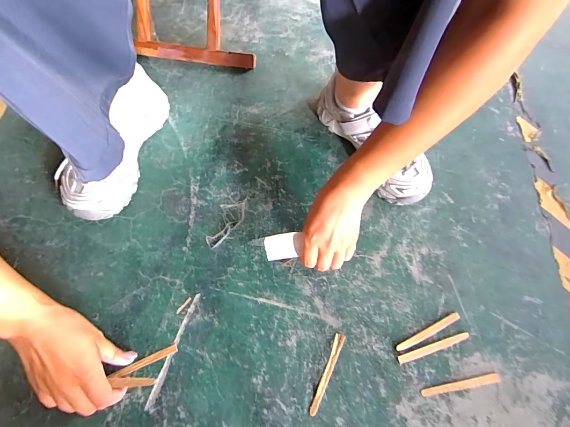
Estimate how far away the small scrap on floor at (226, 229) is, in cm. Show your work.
Edges: (246, 199), (210, 248)
True size ≈ 9.8 cm
Size in pixels = √((246 − 210)² + (248 − 199)²) = 61 px
Focal length ≈ 310 px
Distance from the camera = focal length × true size / size in pixels = 310 × 9.8 / 61 = 49.8 cm
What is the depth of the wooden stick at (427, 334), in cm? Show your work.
Edges: (396, 350), (458, 314)
True size ≈ 10.3 cm
Size in pixels = √((458 − 396)² + (350 − 314)²) = 72 px
Distance from the camera = focal length × true size / size in pixels = 310 × 10.3 / 72 = 44.3 cm
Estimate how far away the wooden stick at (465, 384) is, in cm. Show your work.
Edges: (421, 394), (500, 376)
True size ≈ 10.8 cm
Size in pixels = √((500 − 421)² + (394 − 376)²) = 81 px
Distance from the camera = focal length × true size / size in pixels = 310 × 10.8 / 81 = 41.3 cm
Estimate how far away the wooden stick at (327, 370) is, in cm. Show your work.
Edges: (341, 333), (311, 416)
True size ≈ 11.8 cm
Size in pixels = √((341 − 311)² + (416 − 333)²) = 88 px
Distance from the camera = focal length × true size / size in pixels = 310 × 11.8 / 88 = 41.6 cm
